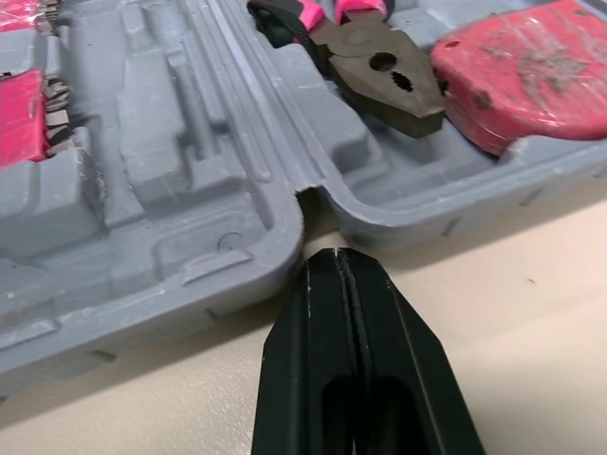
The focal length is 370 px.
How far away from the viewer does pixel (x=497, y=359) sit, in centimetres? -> 9.0
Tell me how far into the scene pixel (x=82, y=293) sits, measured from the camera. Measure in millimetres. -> 99
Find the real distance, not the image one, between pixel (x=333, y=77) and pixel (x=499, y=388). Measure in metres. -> 0.103
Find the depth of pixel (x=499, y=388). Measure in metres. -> 0.087
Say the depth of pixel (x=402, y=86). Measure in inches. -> 4.4
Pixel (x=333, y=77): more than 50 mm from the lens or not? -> yes
